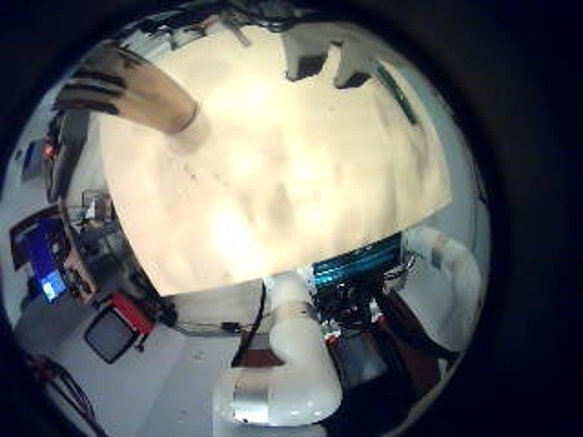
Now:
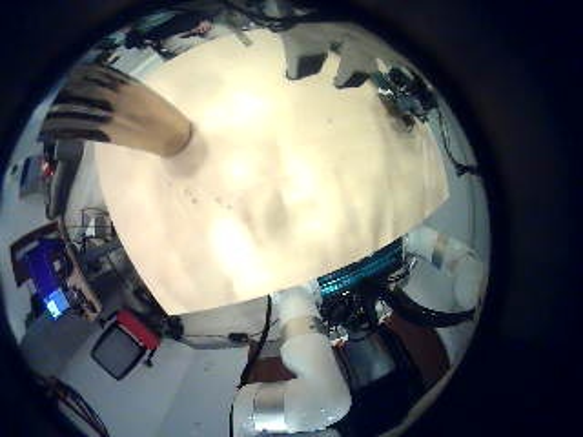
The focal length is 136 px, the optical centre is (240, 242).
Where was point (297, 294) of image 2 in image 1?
[292, 279]
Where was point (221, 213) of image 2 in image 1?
[221, 193]
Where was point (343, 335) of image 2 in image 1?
[335, 330]
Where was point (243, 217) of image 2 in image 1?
[242, 198]
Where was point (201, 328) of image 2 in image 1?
[195, 316]
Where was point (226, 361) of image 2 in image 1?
[217, 350]
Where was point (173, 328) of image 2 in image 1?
[168, 315]
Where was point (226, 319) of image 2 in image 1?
[220, 309]
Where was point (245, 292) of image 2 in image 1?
[239, 275]
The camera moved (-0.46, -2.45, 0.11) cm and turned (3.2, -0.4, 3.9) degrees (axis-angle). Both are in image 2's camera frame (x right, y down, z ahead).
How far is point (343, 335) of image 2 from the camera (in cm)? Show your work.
Same point in image 1: (335, 330)
Lens distortion: too large to triangulate
Depth by eye ≈ 39.5 cm
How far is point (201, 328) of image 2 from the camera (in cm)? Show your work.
Same point in image 1: (195, 316)
Lens distortion: too large to triangulate
Depth by eye ≈ 144.8 cm
